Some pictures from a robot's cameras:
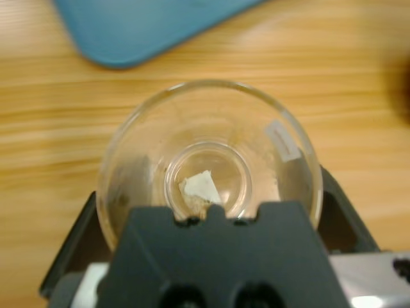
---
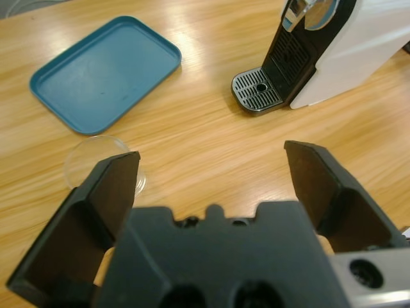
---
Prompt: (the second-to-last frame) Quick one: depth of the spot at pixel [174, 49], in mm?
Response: 151

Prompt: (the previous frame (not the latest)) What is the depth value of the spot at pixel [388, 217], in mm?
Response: 158

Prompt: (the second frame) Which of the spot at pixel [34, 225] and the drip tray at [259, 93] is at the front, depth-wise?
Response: spot at pixel [34, 225]

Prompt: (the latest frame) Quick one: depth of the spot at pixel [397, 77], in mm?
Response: 424

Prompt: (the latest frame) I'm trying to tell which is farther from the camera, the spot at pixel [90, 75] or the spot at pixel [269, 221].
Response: spot at pixel [90, 75]

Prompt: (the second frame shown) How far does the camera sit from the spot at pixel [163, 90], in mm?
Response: 349

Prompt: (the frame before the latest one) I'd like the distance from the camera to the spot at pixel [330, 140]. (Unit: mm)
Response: 158

